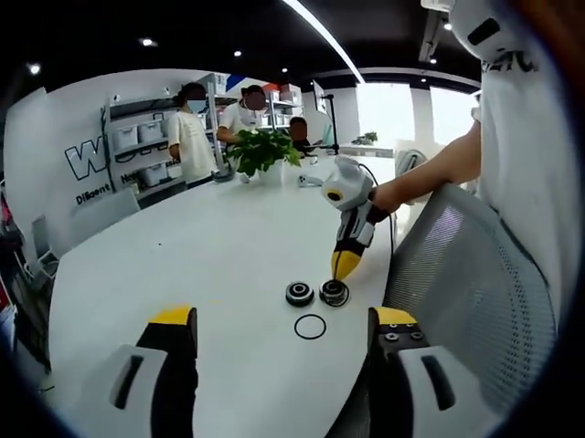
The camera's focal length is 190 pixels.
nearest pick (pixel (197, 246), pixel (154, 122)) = pixel (197, 246)
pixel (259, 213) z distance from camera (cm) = 64.0
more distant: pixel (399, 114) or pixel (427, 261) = pixel (399, 114)
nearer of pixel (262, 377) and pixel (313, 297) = pixel (262, 377)
